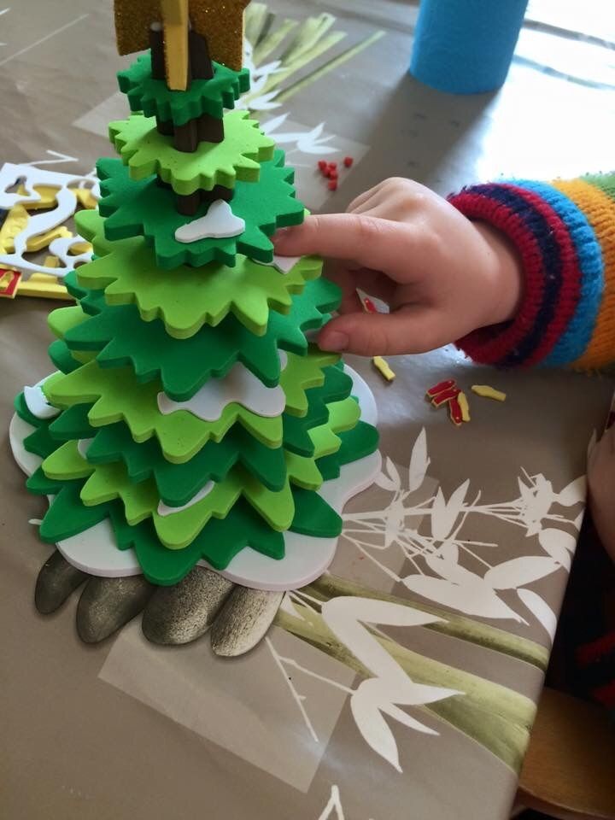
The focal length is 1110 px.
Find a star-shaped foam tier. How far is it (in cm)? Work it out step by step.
Pixel: (207, 538)
Edge pixels: (41, 530), (338, 518)
Size in pixels = sqrt((338 - 41)**2 + (530 - 518)**2) = 297 px
Actual size ~ 12.0 cm
Depth = focal length * actual size / size in pixels = 1110 * 12.0 / 297 = 44.8 cm
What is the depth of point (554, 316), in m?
0.53
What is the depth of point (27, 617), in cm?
43.3
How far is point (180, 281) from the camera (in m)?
0.39
